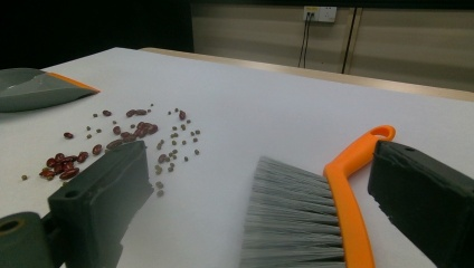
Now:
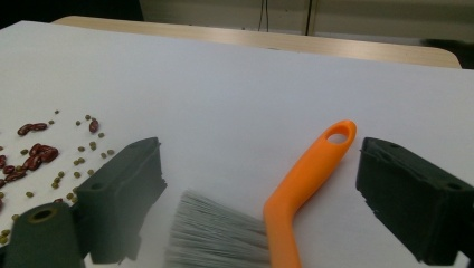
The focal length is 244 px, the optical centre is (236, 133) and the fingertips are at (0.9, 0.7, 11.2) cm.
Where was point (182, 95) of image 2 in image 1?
[248, 102]
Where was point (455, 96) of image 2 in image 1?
out of view
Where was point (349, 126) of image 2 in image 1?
[389, 129]
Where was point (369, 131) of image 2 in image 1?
[406, 136]
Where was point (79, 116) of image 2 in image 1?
[170, 109]
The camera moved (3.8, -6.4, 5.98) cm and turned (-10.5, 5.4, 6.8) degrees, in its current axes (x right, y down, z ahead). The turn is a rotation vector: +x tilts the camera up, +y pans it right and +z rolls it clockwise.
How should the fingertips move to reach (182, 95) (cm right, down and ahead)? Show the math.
Same point in image 1: (248, 102)
Lens distortion: small
Without the rotation = (248, 102) rotated by (10.5, -5.4, -6.8) degrees = (218, 55)
Parallax in y = 55 − 95 = -40 px
Pixels from centre = 55 − 133 = -78 px
Depth = (focal length × move down − pixels from centre × move ahead) / parallax = (244 × (-6.4) − (-78) × 5.98) / (-40) = (-1561.6 − (-466.44)) / (-40) = -1095.16 / (-40) = 27.4 cm
Right of the camera = (x − centre x) × depth / focal length = (182 − 236) × 27.4 / 244 = -6.1 cm
Down from the camera = (y − centre y) × depth / focal length = (95 − 133) × 27.4 / 244 = -4.3 cm
From the fingertips = (right, down, depth) − fingertips = (-6.1, -4.3, 27.4) − (0.9, 0.7, 11.2) = (-7.0, -5.0, 16.2) cm
If I closed now, would that point be between the fingertips? no
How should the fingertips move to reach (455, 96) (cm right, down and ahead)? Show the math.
Same point in image 1: out of view, so can't triangulate
Depth by eye ≈ 24.3 cm
Right of the camera ≈ 22.0 cm
Down from the camera ≈ -3.7 cm
From the fingertips = (right, down, depth) − fingertips = (22.0, -3.7, 24.3) − (0.9, 0.7, 11.2) = (21.1, -4.4, 13.1) cm
If I closed now, would that point be between the fingertips? no
